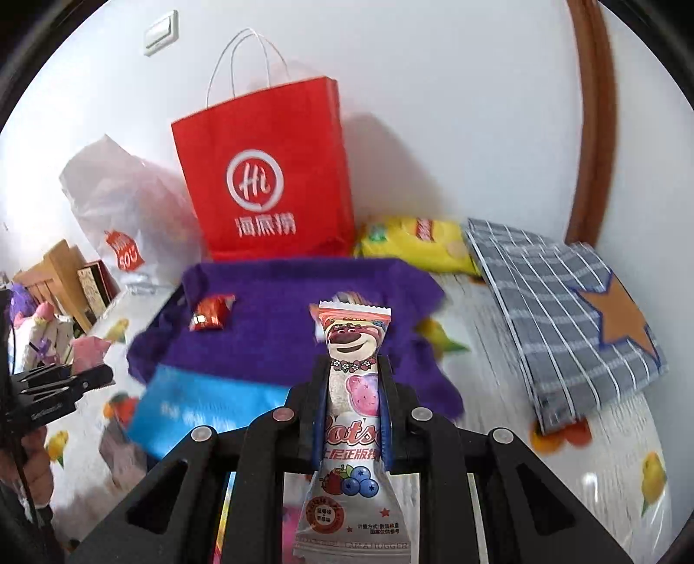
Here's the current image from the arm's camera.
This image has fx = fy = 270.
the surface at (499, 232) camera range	40.0cm.
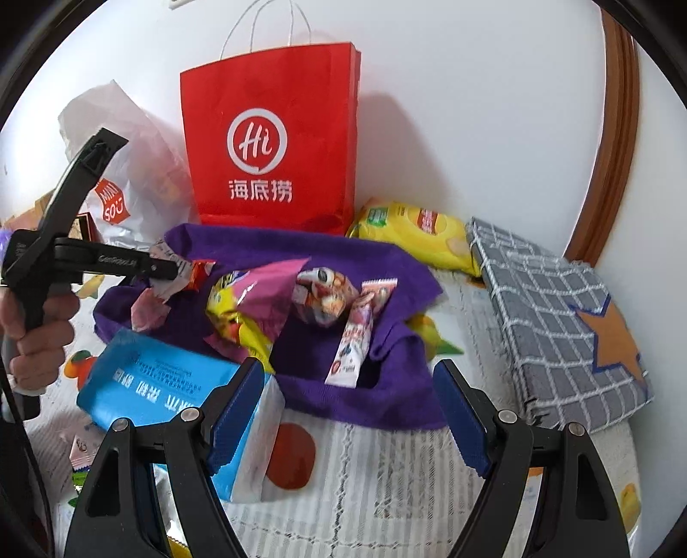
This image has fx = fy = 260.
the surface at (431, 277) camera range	29.1cm.
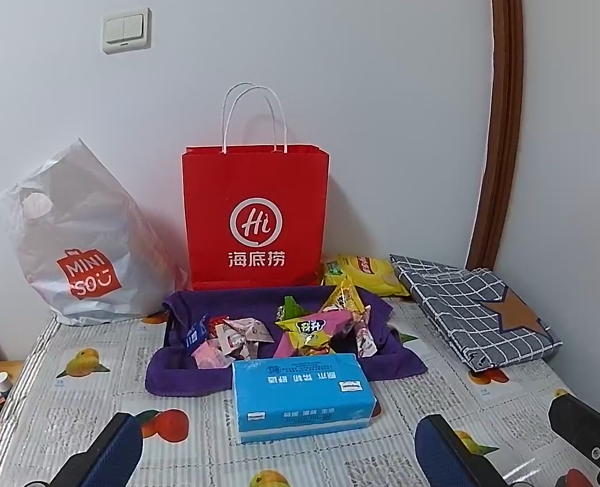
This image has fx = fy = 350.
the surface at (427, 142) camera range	72.6cm.
